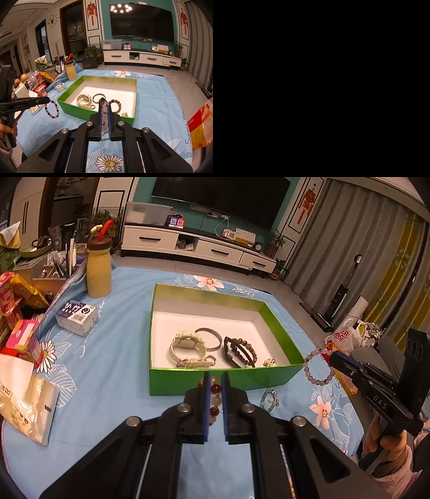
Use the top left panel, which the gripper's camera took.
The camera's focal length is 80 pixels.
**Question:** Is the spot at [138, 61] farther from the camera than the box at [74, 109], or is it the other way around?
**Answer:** I'd go with the spot at [138, 61].

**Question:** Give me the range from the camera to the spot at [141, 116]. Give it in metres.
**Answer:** 0.265 metres, roughly.

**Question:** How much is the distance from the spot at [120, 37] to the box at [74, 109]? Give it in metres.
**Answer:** Close to 2.078 metres.

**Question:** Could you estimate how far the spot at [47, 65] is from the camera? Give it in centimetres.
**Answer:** Looks like 63.4 centimetres.

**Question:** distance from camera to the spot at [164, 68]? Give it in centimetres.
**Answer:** Looks like 165.5 centimetres.

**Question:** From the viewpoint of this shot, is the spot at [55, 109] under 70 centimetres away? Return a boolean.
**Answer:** true

